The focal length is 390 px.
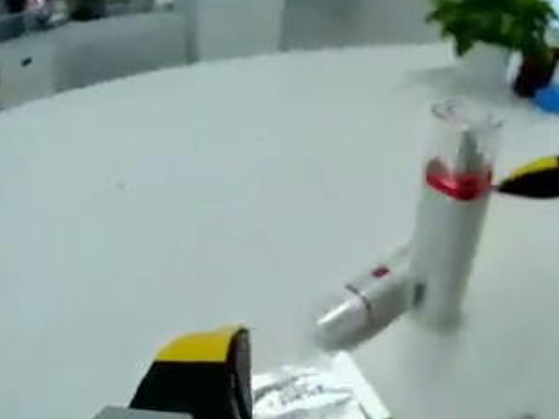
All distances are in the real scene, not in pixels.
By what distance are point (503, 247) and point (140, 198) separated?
1.352 ft

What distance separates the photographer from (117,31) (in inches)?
40.41

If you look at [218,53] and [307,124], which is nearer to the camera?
[307,124]

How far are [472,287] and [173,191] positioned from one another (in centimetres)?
34.9

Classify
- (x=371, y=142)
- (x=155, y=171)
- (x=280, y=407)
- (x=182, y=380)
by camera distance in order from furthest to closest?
(x=371, y=142), (x=155, y=171), (x=280, y=407), (x=182, y=380)

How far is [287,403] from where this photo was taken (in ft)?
0.753

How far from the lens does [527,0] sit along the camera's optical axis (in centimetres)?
68.9

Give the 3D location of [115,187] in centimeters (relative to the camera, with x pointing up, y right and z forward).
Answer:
(2.1, -22.0, 47.2)

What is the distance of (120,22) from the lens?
3.371 ft

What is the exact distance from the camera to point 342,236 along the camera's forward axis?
0.378m

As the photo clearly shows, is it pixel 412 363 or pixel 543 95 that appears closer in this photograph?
pixel 412 363

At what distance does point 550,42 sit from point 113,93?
1139 millimetres

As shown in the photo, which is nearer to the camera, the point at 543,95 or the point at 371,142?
the point at 371,142

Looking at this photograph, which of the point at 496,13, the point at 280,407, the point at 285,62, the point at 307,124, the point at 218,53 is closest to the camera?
the point at 280,407

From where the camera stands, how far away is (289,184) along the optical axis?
46.9 centimetres

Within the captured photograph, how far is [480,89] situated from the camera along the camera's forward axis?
33.42 inches

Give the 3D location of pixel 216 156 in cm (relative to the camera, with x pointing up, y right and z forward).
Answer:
(7.0, -9.1, 53.6)

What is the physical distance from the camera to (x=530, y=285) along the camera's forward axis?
28.9 centimetres

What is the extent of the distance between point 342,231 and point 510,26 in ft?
2.186

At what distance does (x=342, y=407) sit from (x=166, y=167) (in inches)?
15.23

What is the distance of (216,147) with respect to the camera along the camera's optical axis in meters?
0.560

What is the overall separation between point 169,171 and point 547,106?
815 mm

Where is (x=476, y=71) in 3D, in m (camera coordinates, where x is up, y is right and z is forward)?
(0.348, 0.476, 0.822)
